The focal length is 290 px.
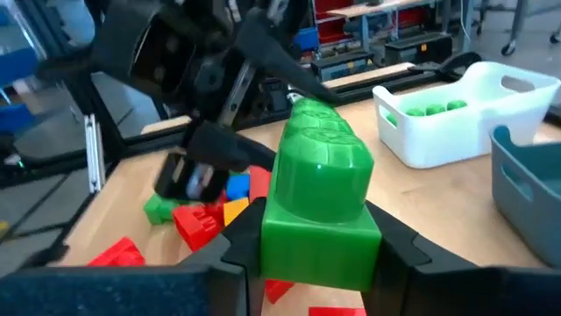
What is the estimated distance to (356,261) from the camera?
78 millimetres

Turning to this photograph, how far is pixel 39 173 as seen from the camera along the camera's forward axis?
59.8 cm

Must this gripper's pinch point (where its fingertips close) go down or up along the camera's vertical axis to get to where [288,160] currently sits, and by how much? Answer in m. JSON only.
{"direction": "up", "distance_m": 0.018}

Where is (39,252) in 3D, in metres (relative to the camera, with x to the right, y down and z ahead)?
(-0.325, 0.125, 0.378)

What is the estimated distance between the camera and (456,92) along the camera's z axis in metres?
0.470

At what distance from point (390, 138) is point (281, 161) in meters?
0.367

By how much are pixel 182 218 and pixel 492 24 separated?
4.213 metres

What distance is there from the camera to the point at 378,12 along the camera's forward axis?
2749 mm

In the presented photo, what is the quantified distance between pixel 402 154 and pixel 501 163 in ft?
0.428

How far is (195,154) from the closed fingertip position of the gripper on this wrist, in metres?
0.107

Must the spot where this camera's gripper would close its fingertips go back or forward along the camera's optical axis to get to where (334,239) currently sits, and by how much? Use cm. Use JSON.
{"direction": "back", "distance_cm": 3.3}

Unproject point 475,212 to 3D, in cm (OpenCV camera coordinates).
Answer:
(20.7, 5.8, 30.2)

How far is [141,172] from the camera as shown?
528 mm

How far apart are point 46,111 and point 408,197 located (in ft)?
13.664

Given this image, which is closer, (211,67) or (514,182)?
(211,67)

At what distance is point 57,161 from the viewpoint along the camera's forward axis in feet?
2.000

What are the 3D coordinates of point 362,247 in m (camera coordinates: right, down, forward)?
(0.022, 0.024, 0.076)

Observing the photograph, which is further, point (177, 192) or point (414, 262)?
point (177, 192)

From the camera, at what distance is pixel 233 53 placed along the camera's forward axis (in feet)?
0.620

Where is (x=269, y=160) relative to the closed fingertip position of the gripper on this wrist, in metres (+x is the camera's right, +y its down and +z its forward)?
(-0.018, -0.018, 0.065)

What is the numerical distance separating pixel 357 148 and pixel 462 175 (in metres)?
0.344

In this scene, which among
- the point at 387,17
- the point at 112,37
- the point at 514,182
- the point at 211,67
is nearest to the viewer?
the point at 112,37

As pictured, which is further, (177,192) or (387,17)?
(387,17)

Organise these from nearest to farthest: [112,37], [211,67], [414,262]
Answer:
[414,262] → [112,37] → [211,67]

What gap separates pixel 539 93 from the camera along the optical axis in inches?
13.75

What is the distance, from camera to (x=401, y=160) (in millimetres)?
403

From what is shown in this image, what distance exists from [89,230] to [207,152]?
0.335 meters
